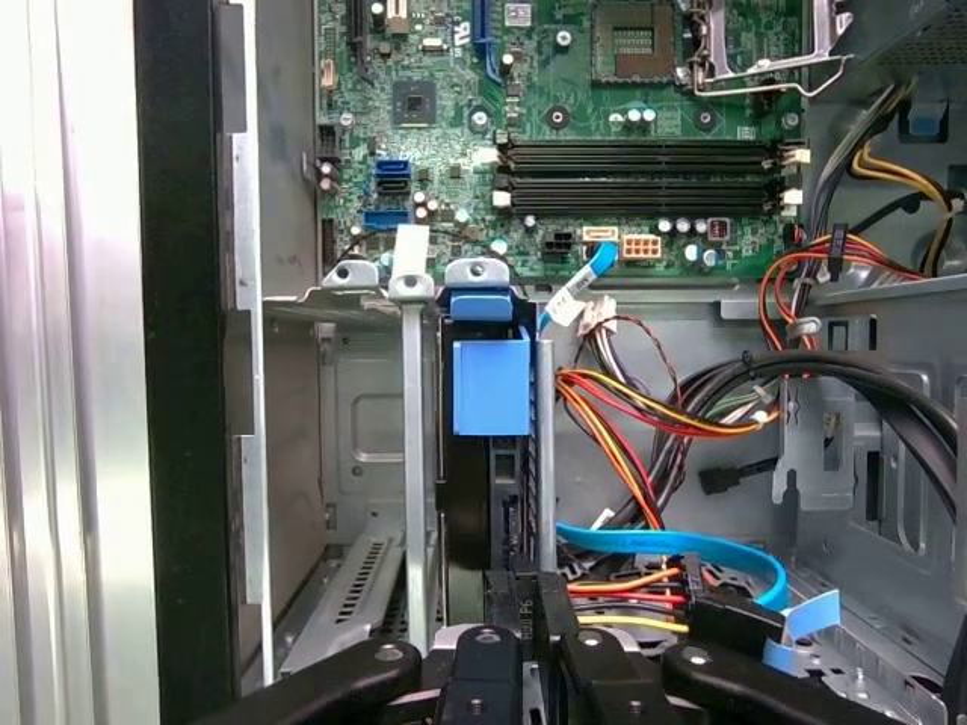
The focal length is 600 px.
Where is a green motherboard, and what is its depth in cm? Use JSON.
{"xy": [444, 94], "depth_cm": 29.8}
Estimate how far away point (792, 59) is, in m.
0.283
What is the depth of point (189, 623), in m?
0.148
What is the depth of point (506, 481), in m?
0.170
